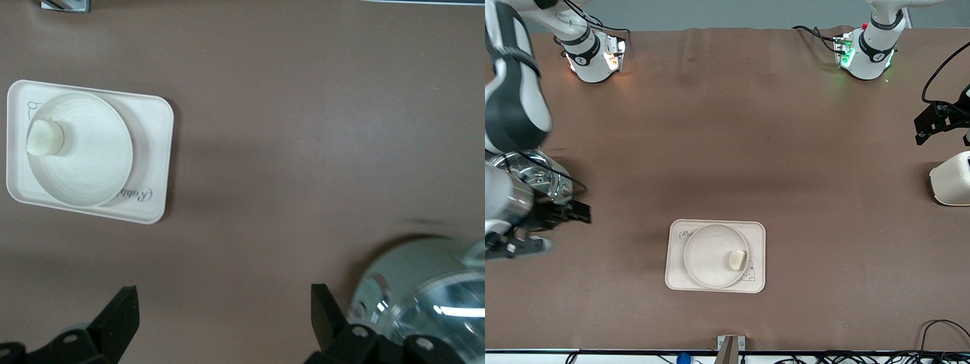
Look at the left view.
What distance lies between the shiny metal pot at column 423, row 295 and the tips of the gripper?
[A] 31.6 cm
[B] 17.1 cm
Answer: A
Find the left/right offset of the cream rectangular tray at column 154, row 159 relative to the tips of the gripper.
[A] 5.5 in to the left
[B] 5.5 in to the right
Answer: A
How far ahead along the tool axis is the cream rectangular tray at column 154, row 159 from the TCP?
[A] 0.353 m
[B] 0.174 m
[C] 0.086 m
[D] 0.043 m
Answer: A
